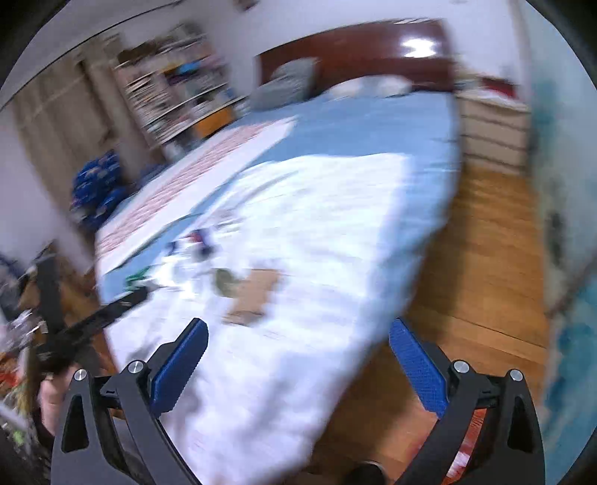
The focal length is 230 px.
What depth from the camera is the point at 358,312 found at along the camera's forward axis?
0.897ft

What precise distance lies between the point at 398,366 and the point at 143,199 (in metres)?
1.428

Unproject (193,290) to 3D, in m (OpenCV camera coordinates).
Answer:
(-0.193, 0.063, 0.387)

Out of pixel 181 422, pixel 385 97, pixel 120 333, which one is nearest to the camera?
pixel 181 422

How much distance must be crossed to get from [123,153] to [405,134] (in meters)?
2.480

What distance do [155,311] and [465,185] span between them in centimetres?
150.0

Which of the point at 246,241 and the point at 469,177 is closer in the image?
the point at 246,241

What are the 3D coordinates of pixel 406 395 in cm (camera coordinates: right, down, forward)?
(32.7, 42.4, 54.9)

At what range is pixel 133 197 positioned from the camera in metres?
1.223

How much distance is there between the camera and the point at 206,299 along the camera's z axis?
13.83 inches

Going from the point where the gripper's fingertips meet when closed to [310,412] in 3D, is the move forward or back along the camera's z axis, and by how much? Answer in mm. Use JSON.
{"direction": "forward", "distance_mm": 85}

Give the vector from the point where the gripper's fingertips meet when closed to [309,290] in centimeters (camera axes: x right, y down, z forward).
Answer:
(1.4, 1.0, 17.5)

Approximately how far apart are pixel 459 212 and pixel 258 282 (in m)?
1.069

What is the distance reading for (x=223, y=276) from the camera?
1.289 feet

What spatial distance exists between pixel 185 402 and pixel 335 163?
0.627 metres

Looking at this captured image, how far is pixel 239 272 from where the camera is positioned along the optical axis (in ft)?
1.270

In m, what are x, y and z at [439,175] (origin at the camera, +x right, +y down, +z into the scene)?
(0.344, -0.198, 0.462)

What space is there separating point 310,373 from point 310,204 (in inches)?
13.90

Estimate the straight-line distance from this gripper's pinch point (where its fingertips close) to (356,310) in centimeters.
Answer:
16.5

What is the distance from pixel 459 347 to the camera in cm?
57.5

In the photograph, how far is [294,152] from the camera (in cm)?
75.6

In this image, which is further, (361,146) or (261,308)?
(361,146)

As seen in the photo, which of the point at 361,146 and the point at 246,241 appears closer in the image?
the point at 246,241

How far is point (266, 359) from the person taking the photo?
24.0 centimetres

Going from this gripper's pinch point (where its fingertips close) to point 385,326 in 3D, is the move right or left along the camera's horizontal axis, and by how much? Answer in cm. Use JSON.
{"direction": "right", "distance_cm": 11.2}

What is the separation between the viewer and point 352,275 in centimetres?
30.1

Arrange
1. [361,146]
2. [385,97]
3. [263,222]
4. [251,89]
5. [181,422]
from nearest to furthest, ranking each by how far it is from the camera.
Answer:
[181,422] < [263,222] < [361,146] < [385,97] < [251,89]
